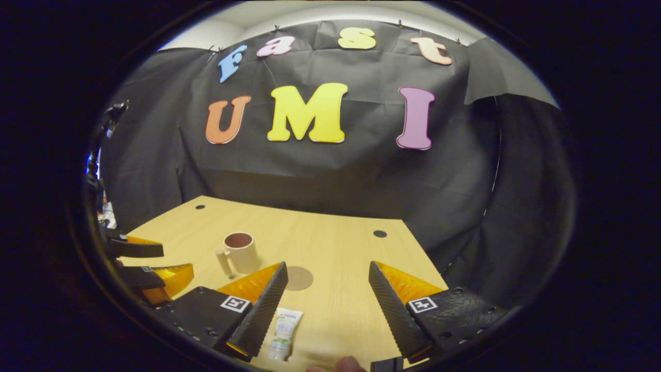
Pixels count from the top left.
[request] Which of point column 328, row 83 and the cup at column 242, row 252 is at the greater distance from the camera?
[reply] Point column 328, row 83.
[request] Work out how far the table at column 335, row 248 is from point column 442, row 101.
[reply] 32.1 inches.
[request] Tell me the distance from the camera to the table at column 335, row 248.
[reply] 19.4 inches.
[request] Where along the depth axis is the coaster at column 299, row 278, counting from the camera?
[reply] 13.7 inches.
